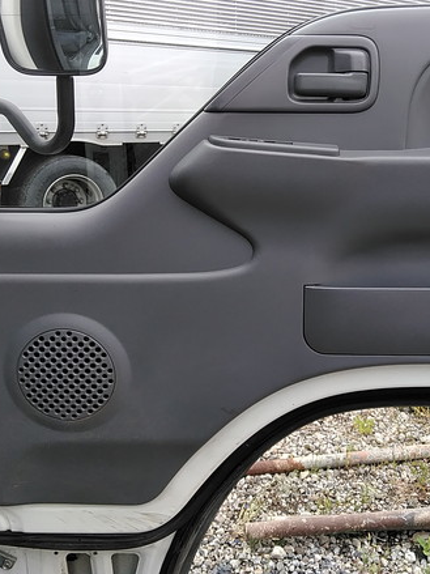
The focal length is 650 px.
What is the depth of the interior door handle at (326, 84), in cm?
93.9
